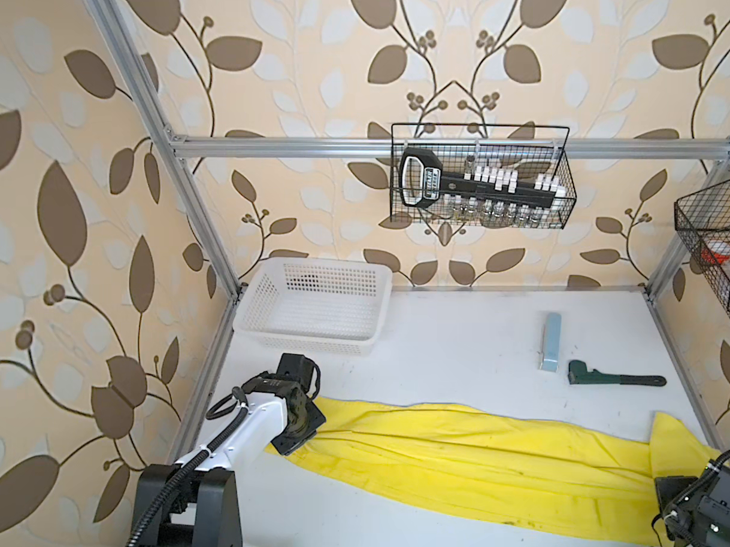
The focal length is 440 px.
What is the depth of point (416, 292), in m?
1.266
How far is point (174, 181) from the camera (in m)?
0.980
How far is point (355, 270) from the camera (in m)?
1.158
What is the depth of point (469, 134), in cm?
92.8
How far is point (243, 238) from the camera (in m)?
1.134
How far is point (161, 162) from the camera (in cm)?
94.1
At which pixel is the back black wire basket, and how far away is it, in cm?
(514, 175), 83.1 cm
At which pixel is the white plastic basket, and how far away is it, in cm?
(293, 304), 118.1 cm
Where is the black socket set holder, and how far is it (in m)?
(423, 179), 0.862 m
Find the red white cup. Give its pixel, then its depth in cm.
(717, 252), 82.6 cm
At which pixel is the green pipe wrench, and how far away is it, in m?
(577, 372), 1.033 m
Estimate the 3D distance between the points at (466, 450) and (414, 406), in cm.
15.8
